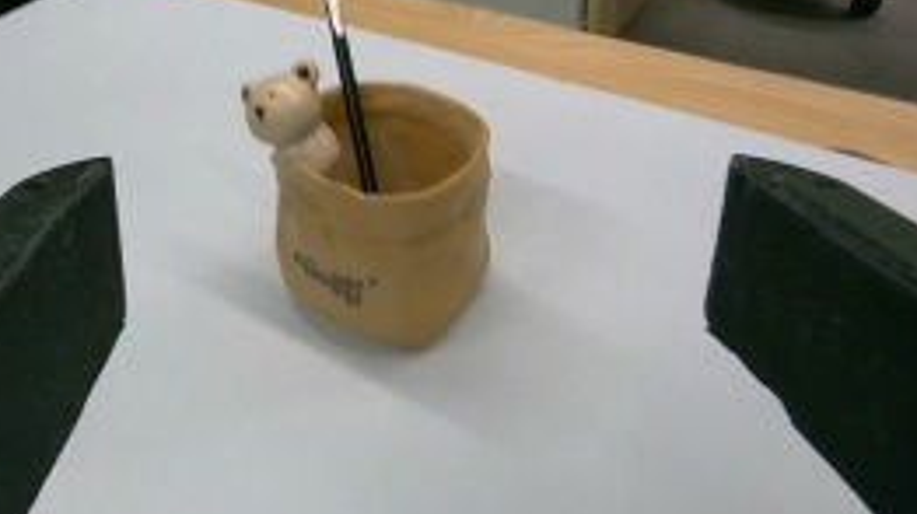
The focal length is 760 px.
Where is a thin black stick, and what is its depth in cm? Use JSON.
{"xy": [358, 117], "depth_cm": 28.5}
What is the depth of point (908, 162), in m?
0.376
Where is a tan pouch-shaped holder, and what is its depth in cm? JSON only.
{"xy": [383, 253], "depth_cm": 25.8}
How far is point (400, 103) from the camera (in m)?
0.296
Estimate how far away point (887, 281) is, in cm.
7.1
